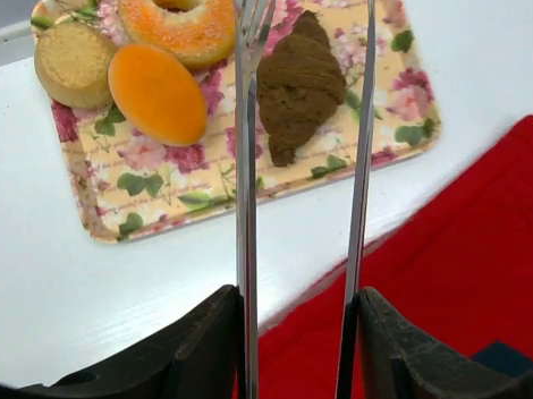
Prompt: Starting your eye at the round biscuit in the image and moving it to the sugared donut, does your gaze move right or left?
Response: Right.

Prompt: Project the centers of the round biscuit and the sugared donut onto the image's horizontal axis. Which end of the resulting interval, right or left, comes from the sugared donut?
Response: Right.

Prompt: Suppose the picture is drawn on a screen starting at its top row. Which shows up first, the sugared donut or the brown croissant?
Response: The sugared donut.

